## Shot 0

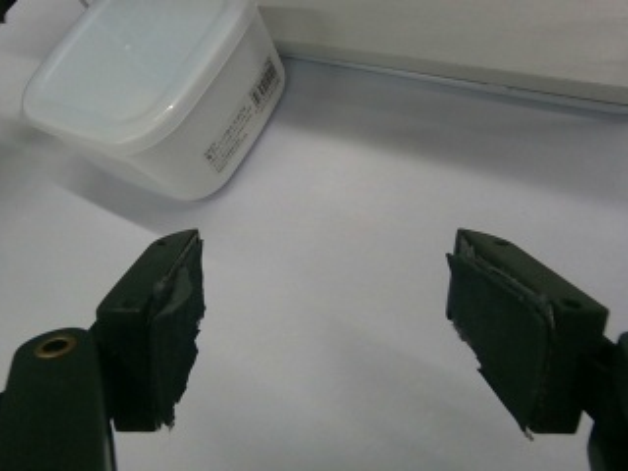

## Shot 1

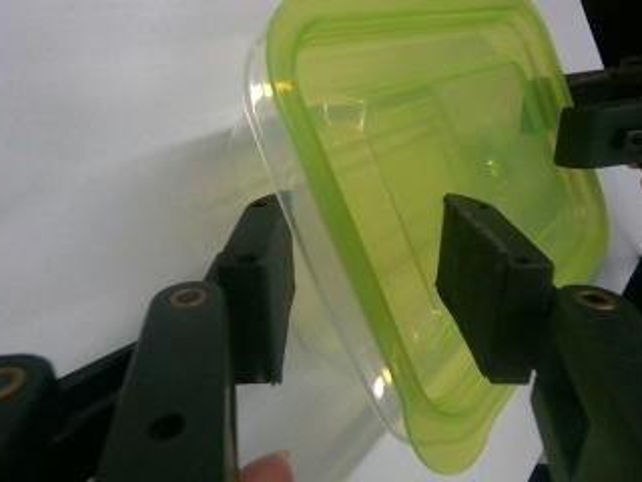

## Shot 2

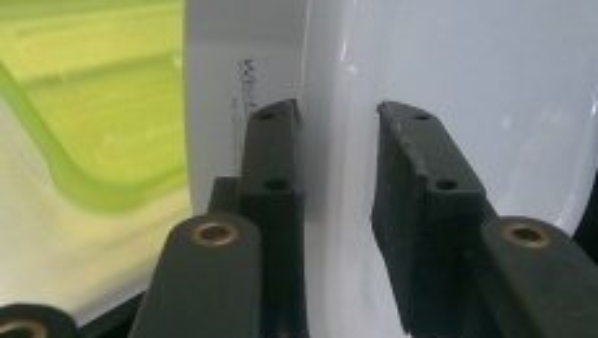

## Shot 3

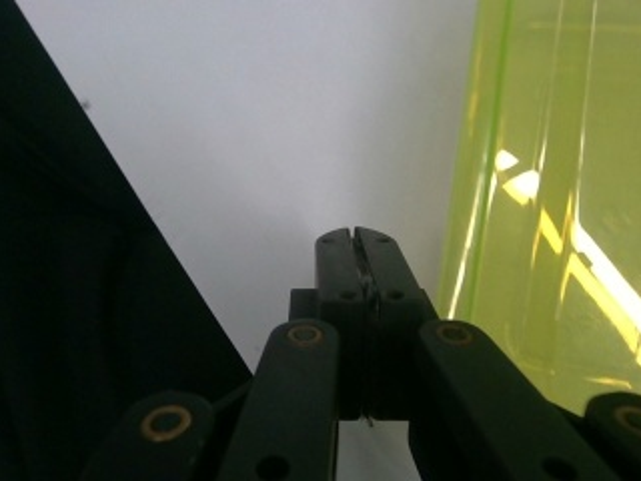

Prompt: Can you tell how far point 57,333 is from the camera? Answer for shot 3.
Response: 16.5 centimetres

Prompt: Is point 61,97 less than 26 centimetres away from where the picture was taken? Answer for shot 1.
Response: yep

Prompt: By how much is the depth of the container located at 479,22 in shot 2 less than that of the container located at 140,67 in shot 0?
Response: 6.8 centimetres

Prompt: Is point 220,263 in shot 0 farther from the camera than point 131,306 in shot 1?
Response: yep

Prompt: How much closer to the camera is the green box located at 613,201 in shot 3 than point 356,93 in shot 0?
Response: 10.2 centimetres

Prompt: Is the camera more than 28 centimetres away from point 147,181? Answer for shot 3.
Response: nope

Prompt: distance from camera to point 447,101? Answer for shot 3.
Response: 14.8 centimetres

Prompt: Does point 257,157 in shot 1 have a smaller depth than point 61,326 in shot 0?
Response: yep

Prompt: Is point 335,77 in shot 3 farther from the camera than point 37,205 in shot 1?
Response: yep

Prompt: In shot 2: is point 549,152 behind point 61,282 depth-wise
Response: nope

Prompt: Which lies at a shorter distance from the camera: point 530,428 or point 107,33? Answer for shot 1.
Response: point 107,33

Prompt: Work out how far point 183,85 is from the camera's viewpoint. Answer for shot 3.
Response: 16.2 centimetres

